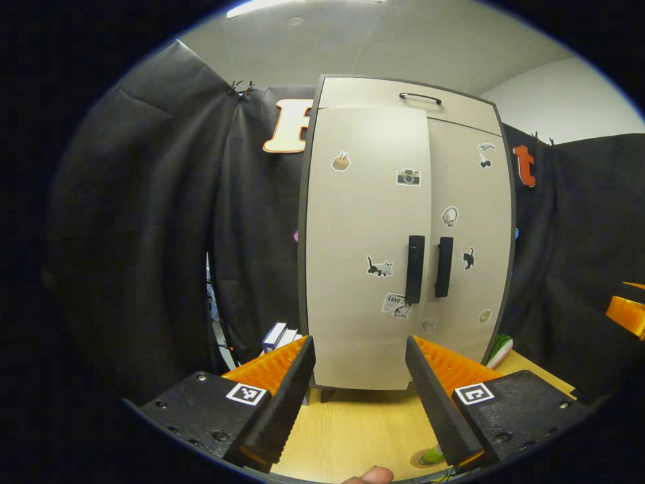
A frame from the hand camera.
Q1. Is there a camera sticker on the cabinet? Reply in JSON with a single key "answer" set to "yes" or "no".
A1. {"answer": "yes"}

Q2. depth check: the cabinet at (402, 90) vs the surface at (213, 286), which is farther
A2. My answer is the surface at (213, 286).

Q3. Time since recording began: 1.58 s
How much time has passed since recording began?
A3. 1.58 s

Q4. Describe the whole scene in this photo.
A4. A pale cabinet with dark edges and stickers on its doors stands on a light wood surface, with black cloth hanging behind it. Two black and orange gripper jaws with square markers reach in from the bottom. A few other items lie around the cabinet, and large decorative letters hang on the cloth.

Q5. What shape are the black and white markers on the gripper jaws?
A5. The markers are square.

